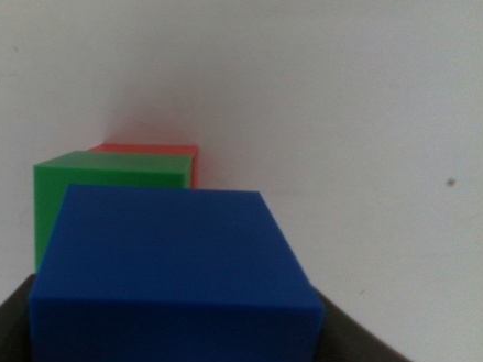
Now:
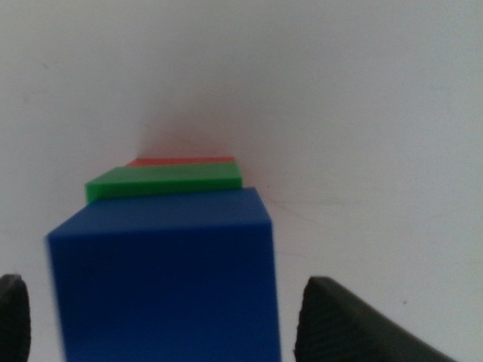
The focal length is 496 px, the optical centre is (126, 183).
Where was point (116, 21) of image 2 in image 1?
[84, 6]
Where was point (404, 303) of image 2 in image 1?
[358, 293]
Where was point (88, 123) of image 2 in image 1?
[55, 107]
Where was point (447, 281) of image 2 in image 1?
[401, 273]
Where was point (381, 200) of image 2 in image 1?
[339, 192]
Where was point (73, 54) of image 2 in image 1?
[41, 37]
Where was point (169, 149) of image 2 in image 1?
[135, 135]
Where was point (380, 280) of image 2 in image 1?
[335, 270]
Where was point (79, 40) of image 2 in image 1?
[48, 23]
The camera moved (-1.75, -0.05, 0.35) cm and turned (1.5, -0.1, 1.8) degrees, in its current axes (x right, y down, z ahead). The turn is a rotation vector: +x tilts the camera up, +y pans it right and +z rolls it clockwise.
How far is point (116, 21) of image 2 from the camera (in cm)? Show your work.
In image 1: (84, 6)
Lens distortion: small
Without the rotation = (84, 6) rotated by (-1.5, 0.1, -1.8) degrees = (80, 22)
Shift in x = 80 - 116 = -36 px
Pixels from centre = 80 - 126 = -46 px
Depth = (focal length * move right - pixels from centre * move ahead) / shift = (496 * (-1.75) - (-46) * 0.35) / (-36) = (-868 - (-16.1)) / (-36) = -851.9 / (-36) = 23.7 cm
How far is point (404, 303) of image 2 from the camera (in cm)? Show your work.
In image 1: (358, 293)
Lens distortion: small
Without the rotation = (358, 293) rotated by (-1.5, 0.1, -1.8) degrees = (364, 299)
Shift in x = 364 - 404 = -40 px
Pixels from centre = 364 - 126 = 238 px
Depth = (focal length * move right - pixels from centre * move ahead) / shift = (496 * (-1.75) - 238 * 0.35) / (-40) = (-868 - 83.3) / (-40) = -951.3 / (-40) = 23.8 cm
